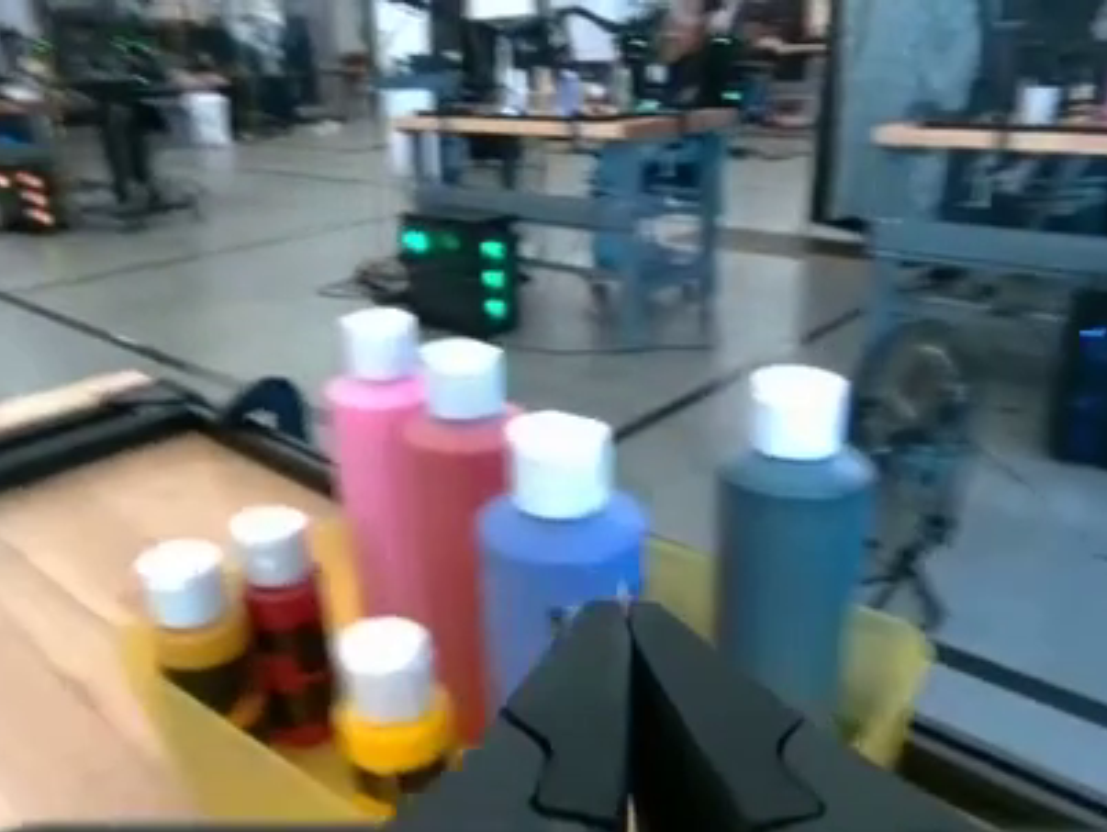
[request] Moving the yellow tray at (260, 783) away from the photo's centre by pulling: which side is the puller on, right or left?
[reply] Left.
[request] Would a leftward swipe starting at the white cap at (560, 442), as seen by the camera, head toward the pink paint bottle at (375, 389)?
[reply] Yes.
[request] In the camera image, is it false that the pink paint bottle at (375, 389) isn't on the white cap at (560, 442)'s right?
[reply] No.
